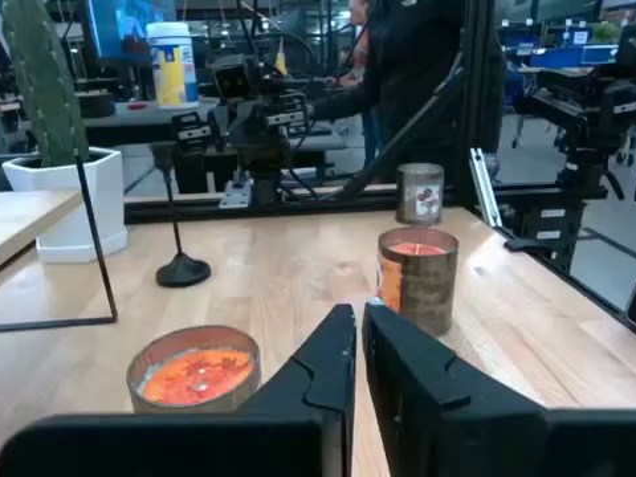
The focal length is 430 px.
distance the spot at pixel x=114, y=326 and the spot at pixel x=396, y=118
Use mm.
687 mm
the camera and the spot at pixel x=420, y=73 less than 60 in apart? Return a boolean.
True
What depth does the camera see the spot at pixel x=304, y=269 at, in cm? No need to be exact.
57 cm
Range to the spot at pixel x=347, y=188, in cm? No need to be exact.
79 cm
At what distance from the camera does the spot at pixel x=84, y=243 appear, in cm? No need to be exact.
60 cm
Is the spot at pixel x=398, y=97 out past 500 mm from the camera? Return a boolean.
True
